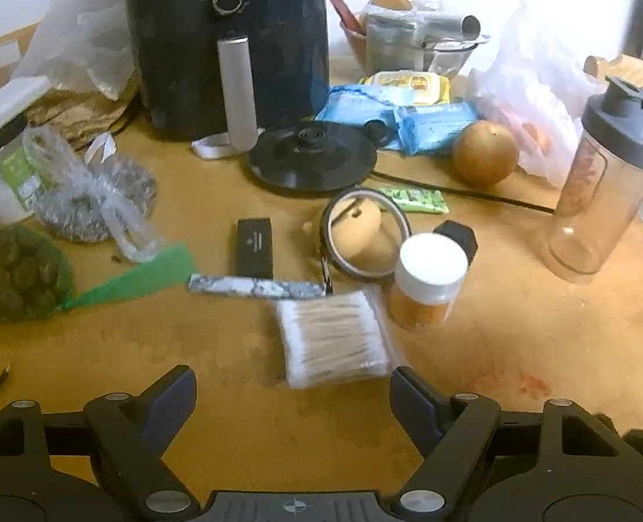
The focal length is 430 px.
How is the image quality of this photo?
The picture is fairly soft and lacks fine detail, but the main objects are easy to make out.
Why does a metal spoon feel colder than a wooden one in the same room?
Metal conducts heat away from your hand faster than wood does, even though both are at the same temperature.
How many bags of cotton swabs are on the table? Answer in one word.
One
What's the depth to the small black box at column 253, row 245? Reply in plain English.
I'd estimate 38.7 centimetres.
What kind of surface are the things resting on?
A yellowish-brown tabletop
